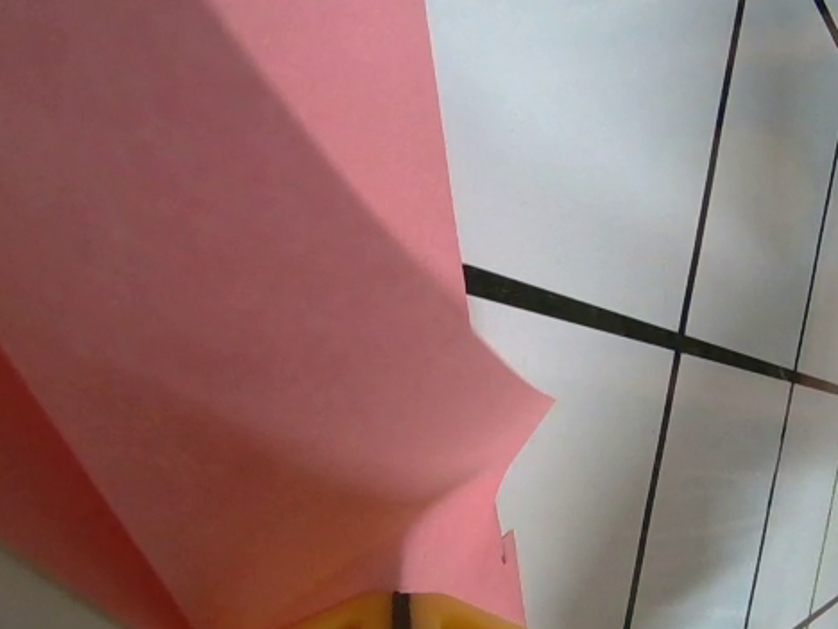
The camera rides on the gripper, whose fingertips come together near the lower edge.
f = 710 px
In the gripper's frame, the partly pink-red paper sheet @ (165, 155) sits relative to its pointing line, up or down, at 0.061 meters up.
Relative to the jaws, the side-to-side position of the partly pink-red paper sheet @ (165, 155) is 0.022 meters left.
